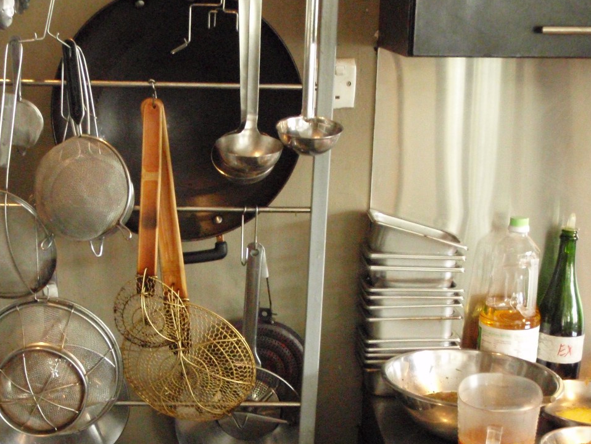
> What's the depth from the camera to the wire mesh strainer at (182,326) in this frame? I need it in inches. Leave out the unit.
84.8
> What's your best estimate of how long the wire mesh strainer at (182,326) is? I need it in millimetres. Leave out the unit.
532
